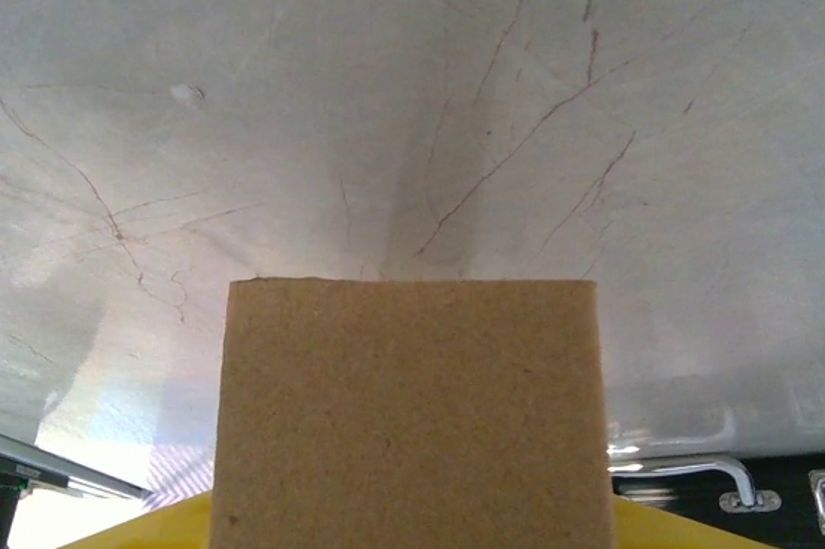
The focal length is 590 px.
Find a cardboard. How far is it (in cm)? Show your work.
Pixel: (411, 479)
Endpoints: (216, 461), (605, 461)
Span in pixels = 605 - 216 = 389 px
Real span ≈ 4.4 cm
Depth = focal length · real span / span in pixels = 590 · 4.4 / 389 = 6.7 cm
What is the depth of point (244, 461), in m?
0.07
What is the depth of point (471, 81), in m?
0.09
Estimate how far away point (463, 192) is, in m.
0.11
